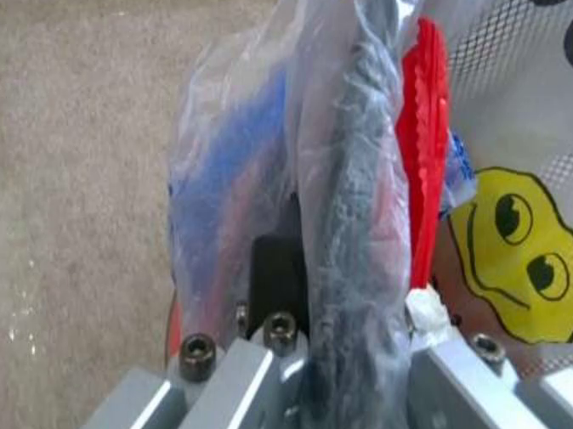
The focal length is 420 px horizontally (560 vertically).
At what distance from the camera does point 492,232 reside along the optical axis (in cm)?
21.6

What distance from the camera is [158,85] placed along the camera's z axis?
24.05 inches

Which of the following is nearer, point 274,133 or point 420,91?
point 420,91

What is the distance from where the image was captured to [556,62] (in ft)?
0.53

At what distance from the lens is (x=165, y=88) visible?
61.3 cm

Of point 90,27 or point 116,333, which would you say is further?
point 90,27

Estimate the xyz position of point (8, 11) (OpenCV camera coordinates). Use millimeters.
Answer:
(-381, -209, 559)

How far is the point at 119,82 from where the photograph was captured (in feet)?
1.92

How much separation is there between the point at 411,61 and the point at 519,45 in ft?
0.29

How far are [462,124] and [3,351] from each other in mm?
443

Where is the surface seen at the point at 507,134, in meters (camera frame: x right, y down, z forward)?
(0.099, -0.027, 0.190)

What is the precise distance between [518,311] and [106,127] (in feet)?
1.66

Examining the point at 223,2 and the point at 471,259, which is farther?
the point at 223,2

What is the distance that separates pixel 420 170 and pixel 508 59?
90 millimetres

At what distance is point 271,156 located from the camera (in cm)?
12.0

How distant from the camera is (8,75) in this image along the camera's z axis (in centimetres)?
52.2

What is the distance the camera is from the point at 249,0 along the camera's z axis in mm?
769
